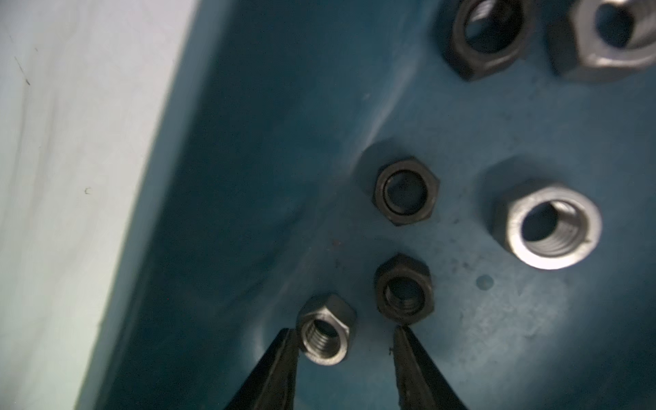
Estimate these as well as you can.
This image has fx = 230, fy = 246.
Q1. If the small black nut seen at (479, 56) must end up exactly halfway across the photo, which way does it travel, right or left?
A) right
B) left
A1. B

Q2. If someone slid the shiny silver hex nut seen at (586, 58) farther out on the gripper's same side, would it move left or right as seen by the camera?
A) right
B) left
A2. A

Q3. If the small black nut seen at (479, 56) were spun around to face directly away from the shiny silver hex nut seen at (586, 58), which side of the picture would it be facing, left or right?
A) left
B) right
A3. A

